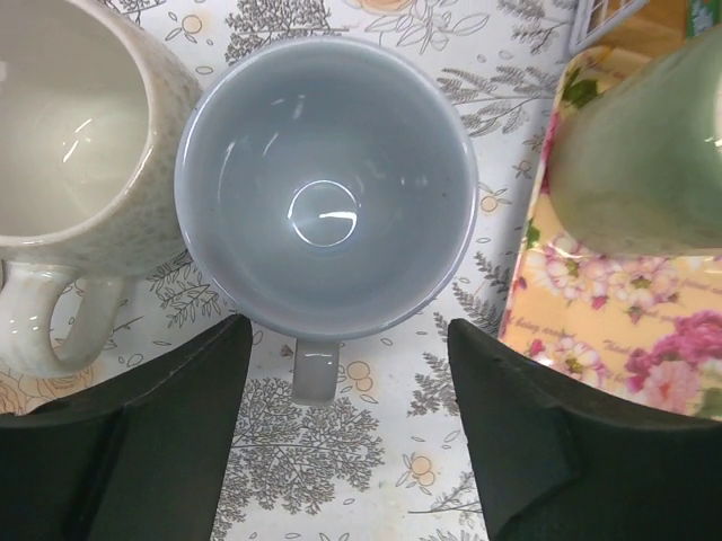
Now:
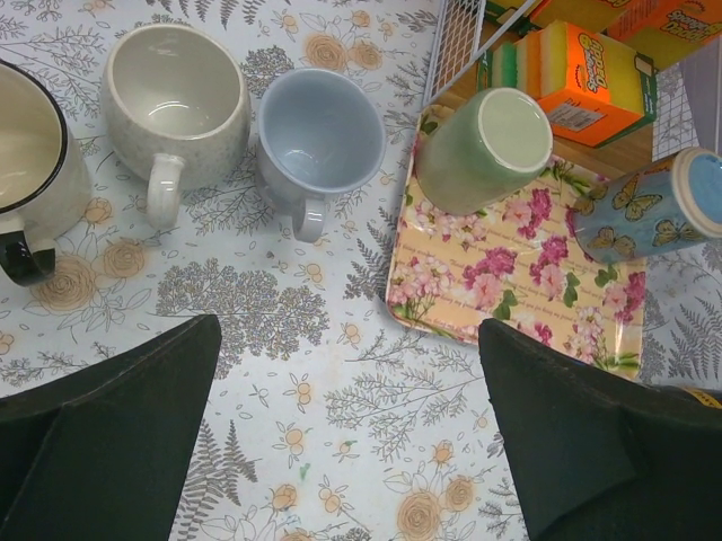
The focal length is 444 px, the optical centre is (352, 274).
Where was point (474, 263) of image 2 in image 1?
[650, 344]
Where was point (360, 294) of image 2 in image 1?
[437, 407]
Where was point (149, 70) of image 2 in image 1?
[27, 72]
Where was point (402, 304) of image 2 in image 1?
hidden
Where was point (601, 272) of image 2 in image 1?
out of view
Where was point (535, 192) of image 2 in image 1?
out of view
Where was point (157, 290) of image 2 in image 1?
hidden
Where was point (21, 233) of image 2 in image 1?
out of view
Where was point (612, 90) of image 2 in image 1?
out of view
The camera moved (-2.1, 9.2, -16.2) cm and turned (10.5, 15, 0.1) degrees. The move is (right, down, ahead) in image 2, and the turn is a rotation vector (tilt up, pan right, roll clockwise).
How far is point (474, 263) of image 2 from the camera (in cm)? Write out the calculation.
Match in image 1: (650, 344)
Lens distortion: small
Without the rotation = (650, 344) rotated by (-10.5, -15, -0.1) degrees = (512, 416)
Shift in y = 416 − 263 = 153 px
Pixels from centre = 416 − 274 = 142 px
Depth = (focal length × move down − pixels from centre × move ahead) / shift = (444 × 9.2 − 142 × (-16.2)) / 153 = (4084.8 − (-2300.4)) / 153 = 6385.2 / 153 = 41.7 cm
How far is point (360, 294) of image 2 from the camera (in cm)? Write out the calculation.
Match in image 1: (437, 407)
Lens distortion: small
Without the rotation = (437, 407) rotated by (-10.5, -15, -0.1) degrees = (322, 499)
Shift in y = 499 − 294 = 205 px
Pixels from centre = 499 − 274 = 225 px
Depth = (focal length × move down − pixels from centre × move ahead) / shift = (444 × 9.2 − 225 × (-16.2)) / 205 = (4084.8 − (-3645)) / 205 = 7729.8 / 205 = 37.7 cm
